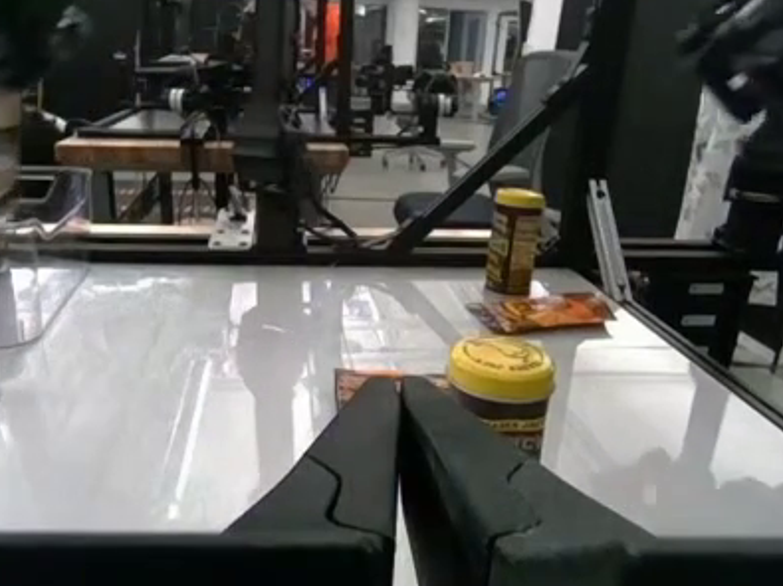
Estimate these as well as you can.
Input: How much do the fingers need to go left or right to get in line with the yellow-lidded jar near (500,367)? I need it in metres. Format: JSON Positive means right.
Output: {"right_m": 0.059}
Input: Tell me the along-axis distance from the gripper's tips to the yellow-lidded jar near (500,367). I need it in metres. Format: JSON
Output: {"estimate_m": 0.160}
